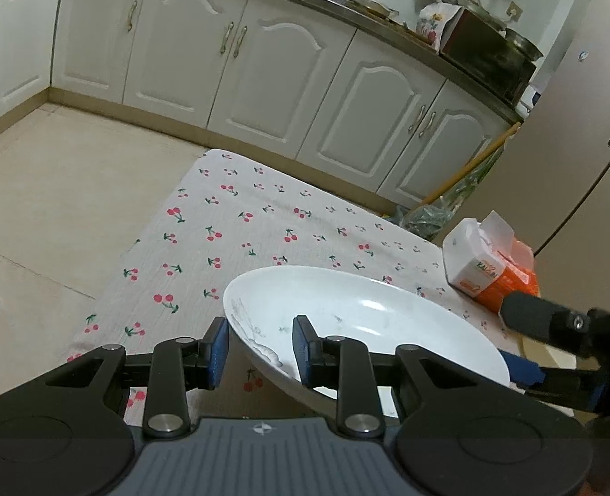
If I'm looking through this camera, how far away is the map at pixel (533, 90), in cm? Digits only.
not in this picture
How far are pixel (414, 131) and pixel (154, 111) from each other, in cm? Digits only.
110
